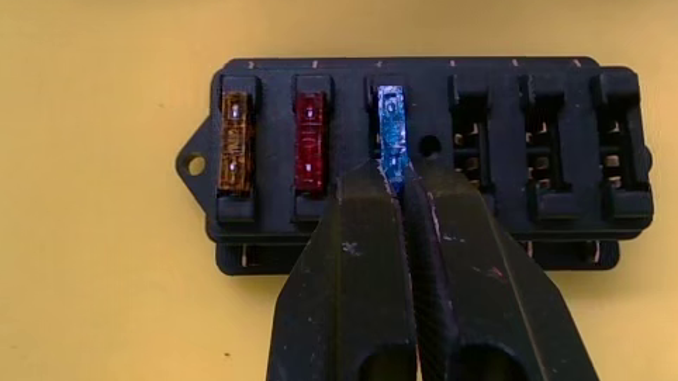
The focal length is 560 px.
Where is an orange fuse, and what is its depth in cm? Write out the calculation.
Pixel: (234, 139)
Edge pixels: (234, 194), (238, 91)
Apparent size = √((238 - 234)² + (194 - 91)²) = 103 px
True size ≈ 2.1 cm
Distance from the camera = focal length × true size / apparent size = 560 × 2.1 / 103 = 11.4 cm
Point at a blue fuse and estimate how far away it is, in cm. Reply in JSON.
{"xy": [388, 118], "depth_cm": 10.9}
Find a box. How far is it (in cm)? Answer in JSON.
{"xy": [418, 162], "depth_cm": 10.2}
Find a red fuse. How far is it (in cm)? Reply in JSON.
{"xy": [308, 139], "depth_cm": 10.9}
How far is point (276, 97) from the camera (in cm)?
11.6
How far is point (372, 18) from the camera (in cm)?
15.2
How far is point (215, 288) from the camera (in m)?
0.133
